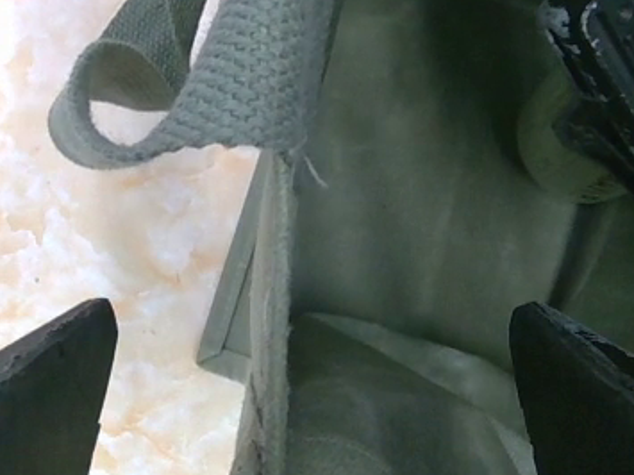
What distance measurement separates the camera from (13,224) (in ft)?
1.229

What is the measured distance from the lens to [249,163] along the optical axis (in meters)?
0.387

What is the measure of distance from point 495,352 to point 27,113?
28.7cm

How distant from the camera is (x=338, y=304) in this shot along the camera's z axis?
367 mm

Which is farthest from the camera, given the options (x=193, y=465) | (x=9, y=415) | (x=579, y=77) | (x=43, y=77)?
(x=43, y=77)

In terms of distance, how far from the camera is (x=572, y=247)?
370 mm

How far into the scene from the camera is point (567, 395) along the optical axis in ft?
0.380

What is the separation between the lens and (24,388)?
0.105 metres

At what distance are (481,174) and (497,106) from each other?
38mm

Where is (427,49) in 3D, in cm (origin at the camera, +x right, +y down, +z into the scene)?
(6.0, -10.3, 37.9)

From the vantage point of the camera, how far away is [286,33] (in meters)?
0.112

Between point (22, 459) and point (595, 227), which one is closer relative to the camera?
point (22, 459)

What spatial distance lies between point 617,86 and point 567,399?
0.274 ft

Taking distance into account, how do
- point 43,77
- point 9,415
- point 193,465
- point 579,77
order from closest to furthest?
point 9,415
point 579,77
point 193,465
point 43,77

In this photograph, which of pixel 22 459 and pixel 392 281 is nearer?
pixel 22 459

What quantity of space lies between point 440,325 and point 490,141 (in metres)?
0.104

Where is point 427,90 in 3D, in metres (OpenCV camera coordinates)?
(0.060, -0.080, 0.380)

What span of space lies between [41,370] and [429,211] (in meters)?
0.288

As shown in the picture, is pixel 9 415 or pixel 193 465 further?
pixel 193 465

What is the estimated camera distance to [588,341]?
11.6 cm

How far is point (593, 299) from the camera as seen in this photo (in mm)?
360

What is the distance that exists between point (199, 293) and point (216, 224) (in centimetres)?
3.9

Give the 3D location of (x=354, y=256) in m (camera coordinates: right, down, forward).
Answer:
(0.020, 0.010, 0.371)
